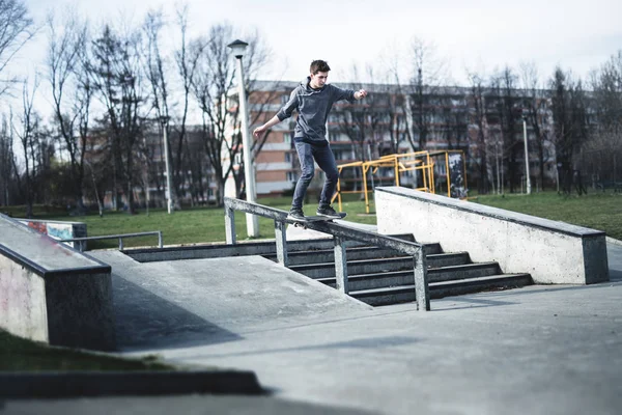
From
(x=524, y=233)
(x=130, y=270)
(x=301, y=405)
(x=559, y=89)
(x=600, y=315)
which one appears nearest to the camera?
(x=301, y=405)

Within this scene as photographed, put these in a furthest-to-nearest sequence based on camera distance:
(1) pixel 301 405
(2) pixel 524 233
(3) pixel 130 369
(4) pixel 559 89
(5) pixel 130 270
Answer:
(4) pixel 559 89 > (2) pixel 524 233 > (5) pixel 130 270 > (3) pixel 130 369 > (1) pixel 301 405

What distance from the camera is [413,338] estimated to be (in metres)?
5.18

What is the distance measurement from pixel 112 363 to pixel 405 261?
254 inches

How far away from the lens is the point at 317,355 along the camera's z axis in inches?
179

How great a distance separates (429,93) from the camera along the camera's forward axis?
57.6 metres

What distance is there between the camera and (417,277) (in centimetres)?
732

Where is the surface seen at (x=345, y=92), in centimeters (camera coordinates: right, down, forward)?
(43, -143, 780)

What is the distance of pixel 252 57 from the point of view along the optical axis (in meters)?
44.9

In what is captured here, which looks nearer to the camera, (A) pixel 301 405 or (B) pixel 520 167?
(A) pixel 301 405

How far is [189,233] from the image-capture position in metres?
17.9

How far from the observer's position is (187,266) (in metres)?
8.18

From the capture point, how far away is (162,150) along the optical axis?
69.2 metres

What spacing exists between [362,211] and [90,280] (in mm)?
20594

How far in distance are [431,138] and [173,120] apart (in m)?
31.9

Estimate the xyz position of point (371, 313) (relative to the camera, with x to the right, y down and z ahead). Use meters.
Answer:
(0.68, 1.19, 7.00)

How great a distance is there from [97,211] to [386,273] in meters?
64.7

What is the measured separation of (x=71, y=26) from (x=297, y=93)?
41164mm

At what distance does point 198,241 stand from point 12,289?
10359 mm

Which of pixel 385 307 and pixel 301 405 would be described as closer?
pixel 301 405

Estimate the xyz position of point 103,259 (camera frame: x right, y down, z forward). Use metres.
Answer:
(-2.66, 0.67, 8.00)

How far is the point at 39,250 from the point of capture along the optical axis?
565 cm

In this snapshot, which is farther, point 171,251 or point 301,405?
point 171,251
